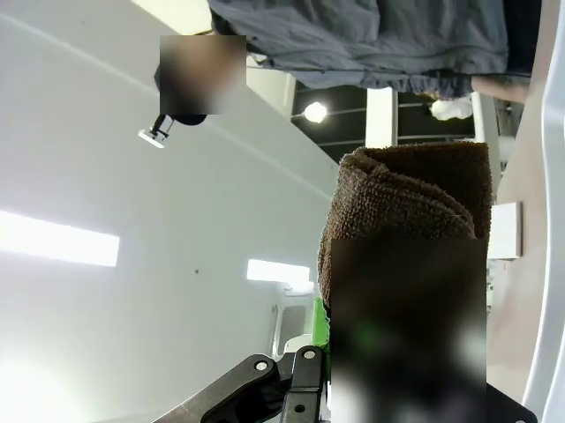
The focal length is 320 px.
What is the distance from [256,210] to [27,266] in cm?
177.1

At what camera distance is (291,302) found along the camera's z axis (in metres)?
3.03

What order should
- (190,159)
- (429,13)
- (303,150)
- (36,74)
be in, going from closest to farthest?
(429,13)
(36,74)
(190,159)
(303,150)

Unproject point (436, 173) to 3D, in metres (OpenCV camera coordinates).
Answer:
(0.052, -0.016, 0.097)

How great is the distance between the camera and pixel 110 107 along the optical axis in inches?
59.55

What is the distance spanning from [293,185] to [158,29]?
1868 mm

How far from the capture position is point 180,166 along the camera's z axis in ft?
6.42

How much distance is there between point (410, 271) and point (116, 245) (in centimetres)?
173.3

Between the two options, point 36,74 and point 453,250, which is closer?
point 453,250

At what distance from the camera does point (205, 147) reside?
2.13 metres

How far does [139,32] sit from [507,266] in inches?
82.20

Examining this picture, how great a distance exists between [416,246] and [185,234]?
200.3 cm

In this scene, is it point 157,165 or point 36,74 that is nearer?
point 36,74

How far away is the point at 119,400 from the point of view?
4.847 feet

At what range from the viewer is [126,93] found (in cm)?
158.8

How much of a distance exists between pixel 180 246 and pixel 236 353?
1.00 metres

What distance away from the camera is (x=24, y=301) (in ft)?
3.65

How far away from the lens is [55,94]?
1236mm

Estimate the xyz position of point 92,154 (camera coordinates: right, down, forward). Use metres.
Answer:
(-0.950, -0.341, 1.443)

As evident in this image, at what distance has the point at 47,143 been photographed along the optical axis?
48.37 inches

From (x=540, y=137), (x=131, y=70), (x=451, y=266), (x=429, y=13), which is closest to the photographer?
(x=451, y=266)

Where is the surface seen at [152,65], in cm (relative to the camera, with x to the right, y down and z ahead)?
(-76.0, -94.2, 169.7)

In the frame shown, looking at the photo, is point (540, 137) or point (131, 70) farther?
point (131, 70)
